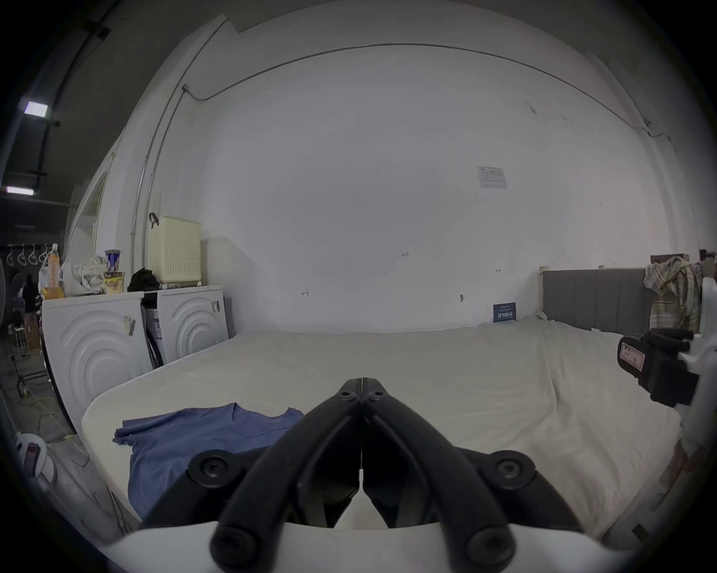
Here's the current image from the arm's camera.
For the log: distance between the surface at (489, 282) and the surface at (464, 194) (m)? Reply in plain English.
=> About 0.58 meters apart.
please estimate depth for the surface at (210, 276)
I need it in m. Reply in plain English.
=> Somewhere near 1.47 meters.
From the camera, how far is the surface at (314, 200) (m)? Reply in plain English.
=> Looks like 1.32 meters.
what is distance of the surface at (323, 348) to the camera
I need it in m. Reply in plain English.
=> Roughly 0.94 meters from the viewpoint.
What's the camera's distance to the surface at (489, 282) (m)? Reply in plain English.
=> Roughly 1.18 meters.
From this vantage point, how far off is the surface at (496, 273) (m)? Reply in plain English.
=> Approximately 1.17 meters.
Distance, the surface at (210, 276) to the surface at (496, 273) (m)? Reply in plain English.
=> About 2.12 meters.
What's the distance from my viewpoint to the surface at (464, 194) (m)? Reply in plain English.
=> It's about 1.18 meters away.
